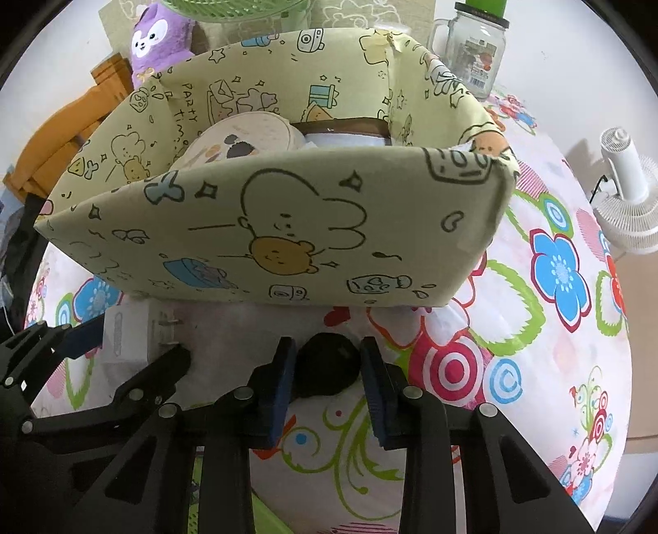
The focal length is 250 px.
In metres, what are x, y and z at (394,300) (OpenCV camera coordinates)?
(0.029, 0.009, 0.107)

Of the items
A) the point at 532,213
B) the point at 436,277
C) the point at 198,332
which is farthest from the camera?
the point at 532,213

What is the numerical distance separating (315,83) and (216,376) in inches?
7.83

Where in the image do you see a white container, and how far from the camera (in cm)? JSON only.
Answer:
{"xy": [346, 138], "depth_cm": 17.7}

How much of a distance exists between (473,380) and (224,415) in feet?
0.402

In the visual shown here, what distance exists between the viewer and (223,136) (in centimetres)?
12.8

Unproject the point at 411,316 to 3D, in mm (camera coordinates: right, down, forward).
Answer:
(46, 19, 131)

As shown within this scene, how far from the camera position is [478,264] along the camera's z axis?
0.140m

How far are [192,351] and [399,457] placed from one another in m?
0.128

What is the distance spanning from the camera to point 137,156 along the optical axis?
0.398ft

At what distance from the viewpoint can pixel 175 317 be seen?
13.6 centimetres

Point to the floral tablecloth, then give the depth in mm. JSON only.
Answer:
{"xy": [535, 329], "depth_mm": 121}

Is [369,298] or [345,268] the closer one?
[345,268]

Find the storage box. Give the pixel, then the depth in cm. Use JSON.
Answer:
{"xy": [288, 242], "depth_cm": 6.7}

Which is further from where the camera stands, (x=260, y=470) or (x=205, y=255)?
(x=260, y=470)

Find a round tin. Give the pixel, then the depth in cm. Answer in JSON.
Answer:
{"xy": [243, 140], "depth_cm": 12.5}

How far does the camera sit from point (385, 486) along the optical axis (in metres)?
0.096

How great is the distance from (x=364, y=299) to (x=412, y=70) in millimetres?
127

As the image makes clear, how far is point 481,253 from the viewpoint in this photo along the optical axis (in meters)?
0.070

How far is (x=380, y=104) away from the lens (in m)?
0.152

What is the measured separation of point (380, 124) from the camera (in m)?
0.169
